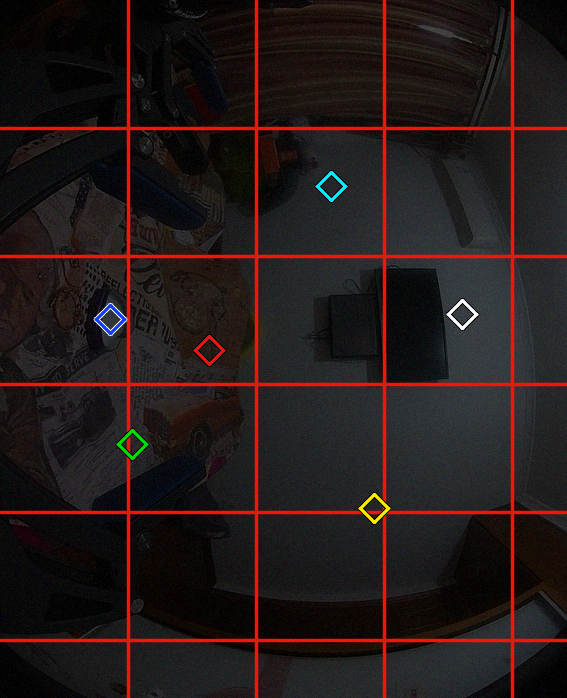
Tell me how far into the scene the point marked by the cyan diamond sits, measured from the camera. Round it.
184 centimeters
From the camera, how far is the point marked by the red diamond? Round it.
88 centimeters
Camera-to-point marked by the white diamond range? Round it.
154 centimeters
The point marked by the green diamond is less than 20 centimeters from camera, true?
No
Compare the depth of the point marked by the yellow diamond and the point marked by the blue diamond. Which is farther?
The point marked by the yellow diamond
